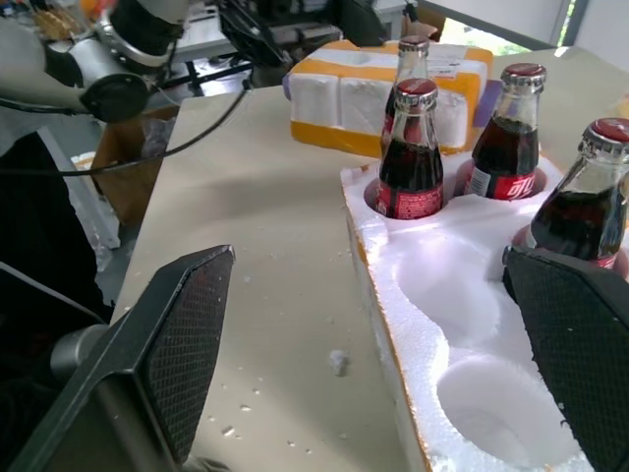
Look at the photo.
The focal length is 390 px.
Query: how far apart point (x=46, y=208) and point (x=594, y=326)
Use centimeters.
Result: Around 97.3cm
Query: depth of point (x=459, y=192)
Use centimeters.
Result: Around 34.0cm
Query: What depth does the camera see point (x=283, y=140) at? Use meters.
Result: Around 0.606m
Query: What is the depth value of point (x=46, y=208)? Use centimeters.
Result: Around 82.0cm
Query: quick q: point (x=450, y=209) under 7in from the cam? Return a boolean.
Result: False
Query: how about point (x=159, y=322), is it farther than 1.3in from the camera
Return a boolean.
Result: True
